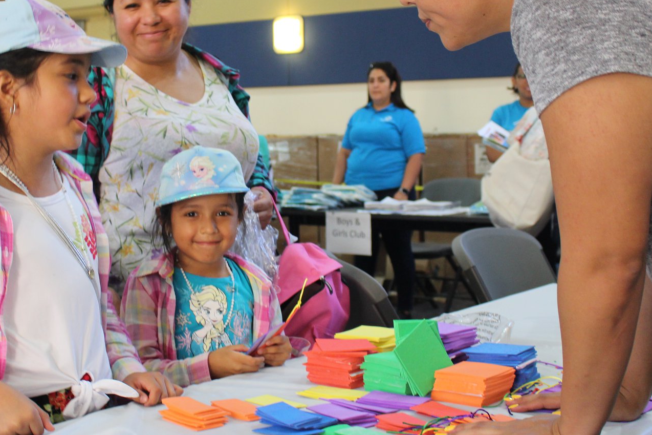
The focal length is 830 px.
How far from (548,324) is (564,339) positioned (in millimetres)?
1214

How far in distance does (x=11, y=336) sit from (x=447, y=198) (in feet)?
17.1

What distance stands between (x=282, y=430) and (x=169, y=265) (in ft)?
2.84

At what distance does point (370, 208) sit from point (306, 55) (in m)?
3.32

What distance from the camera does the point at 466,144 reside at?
725cm

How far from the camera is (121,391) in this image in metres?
1.47

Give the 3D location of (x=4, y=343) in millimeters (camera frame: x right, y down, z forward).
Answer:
(-562, 221, 1430)

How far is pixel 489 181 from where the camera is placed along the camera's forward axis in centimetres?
449

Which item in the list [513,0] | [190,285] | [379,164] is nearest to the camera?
[513,0]

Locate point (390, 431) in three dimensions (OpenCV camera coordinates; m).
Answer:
(0.10, 0.33, 1.30)

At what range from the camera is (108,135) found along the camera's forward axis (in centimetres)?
219

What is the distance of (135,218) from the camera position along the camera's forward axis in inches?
84.7

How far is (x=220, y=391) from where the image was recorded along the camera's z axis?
5.13 feet

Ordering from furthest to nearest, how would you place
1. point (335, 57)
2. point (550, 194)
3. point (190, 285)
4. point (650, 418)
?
1. point (335, 57)
2. point (550, 194)
3. point (190, 285)
4. point (650, 418)

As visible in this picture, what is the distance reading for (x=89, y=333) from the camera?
160 cm

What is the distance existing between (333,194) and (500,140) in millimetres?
1103

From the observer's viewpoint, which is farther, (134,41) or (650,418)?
(134,41)

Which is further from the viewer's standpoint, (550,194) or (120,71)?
(550,194)

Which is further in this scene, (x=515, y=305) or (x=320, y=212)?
(x=320, y=212)

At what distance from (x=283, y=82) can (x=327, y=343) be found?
6.83 m

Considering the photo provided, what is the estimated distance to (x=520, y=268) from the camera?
3015 mm

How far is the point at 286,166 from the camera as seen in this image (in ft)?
26.3

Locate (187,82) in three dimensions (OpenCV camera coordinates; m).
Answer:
(-0.41, -0.40, 2.40)
